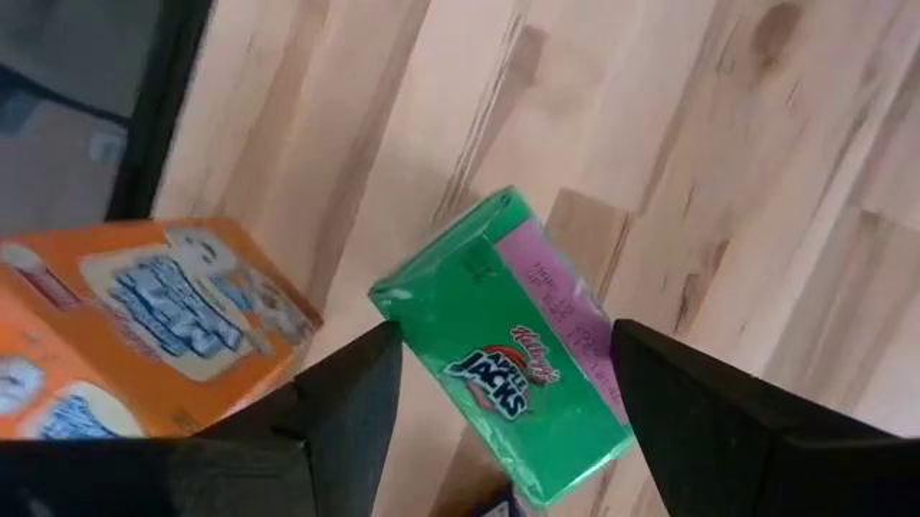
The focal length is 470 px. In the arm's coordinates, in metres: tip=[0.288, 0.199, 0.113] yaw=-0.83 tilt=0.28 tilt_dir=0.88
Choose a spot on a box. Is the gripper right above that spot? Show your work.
Box: pixel (158, 323)
Where the gripper would land: (514, 337)
Error right in the image ≈ -0.107 m
Error up in the image ≈ -0.004 m
Image right, in the arm's axes = (cos(yaw), sin(yaw)) = (cos(-0.83), sin(-0.83)) = (0.675, -0.738)
Image up, in the arm's axes = (-sin(yaw), cos(yaw)) = (0.738, 0.675)
Move = error right * image right + error up * image up = -0.107 * (0.675, -0.738) + (-0.004) * (0.738, 0.675) = (-0.075, 0.076) m
Target = tip + move = (0.288, 0.199) + (-0.075, 0.076) = (0.213, 0.275) m
Distance to move = sqrt((-0.075)^2 + 0.076^2) = 0.107 m
Lined up (within 0.02 m)? 0.107 >= 0.02, so no
